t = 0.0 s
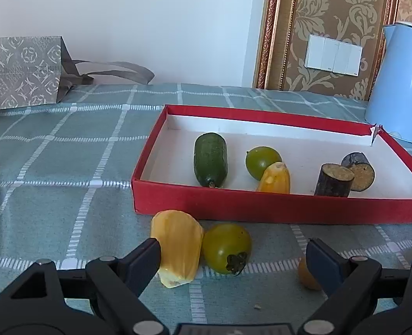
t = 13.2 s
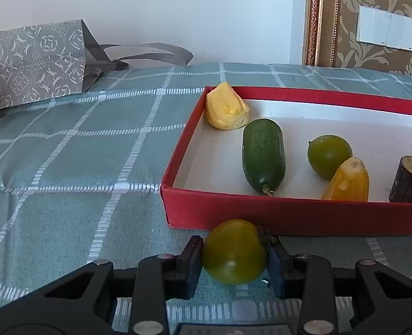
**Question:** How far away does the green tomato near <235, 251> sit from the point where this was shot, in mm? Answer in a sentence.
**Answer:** It's about 130 millimeters away.

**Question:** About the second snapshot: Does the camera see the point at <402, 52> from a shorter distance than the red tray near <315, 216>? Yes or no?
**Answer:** No.

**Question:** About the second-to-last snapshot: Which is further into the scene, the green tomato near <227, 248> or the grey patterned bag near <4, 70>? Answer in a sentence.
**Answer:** That would be the grey patterned bag.

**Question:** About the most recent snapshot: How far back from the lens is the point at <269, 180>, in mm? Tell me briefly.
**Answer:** Roughly 193 millimeters.

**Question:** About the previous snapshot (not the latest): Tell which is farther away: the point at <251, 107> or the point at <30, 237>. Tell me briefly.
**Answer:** The point at <251, 107>.

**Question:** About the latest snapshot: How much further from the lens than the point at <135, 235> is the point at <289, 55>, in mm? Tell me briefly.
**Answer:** Looks like 494 millimeters.

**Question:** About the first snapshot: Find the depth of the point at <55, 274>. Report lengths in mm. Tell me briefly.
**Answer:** 85 millimeters, roughly.

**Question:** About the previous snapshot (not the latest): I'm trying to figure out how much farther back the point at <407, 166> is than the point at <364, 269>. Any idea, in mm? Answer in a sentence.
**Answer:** Depth difference is 225 millimeters.

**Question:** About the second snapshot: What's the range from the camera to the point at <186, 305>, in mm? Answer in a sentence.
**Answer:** The depth is 142 millimeters.

